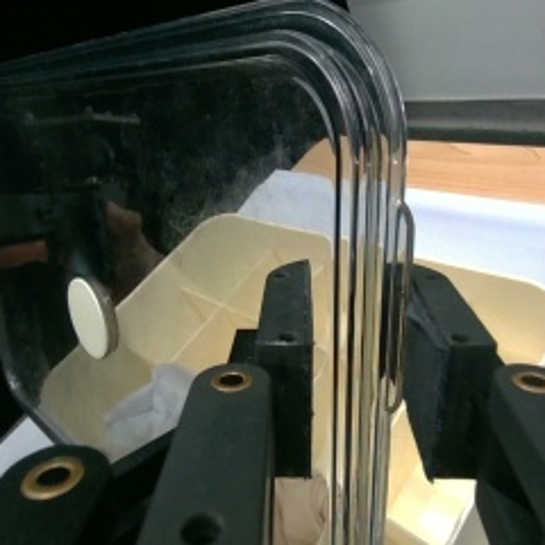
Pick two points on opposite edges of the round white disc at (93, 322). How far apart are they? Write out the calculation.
Physical span: about 4.1 cm
Opposite edges: (87, 280), (98, 357)
Apparent span = sqrt((98 - 87)^2 + (357 - 280)^2) = 78 px
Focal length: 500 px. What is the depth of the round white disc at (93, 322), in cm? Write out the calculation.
Distance = focal length * physical span / apparent span = 500 * 4.1 / 78 = 26.3 cm
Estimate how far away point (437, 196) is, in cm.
44.3
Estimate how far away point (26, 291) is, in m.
0.299
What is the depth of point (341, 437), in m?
0.095
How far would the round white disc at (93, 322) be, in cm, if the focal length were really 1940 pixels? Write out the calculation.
Distance = focal length * physical span / apparent span = 1940 * 4.1 / 78 = 102.0 cm
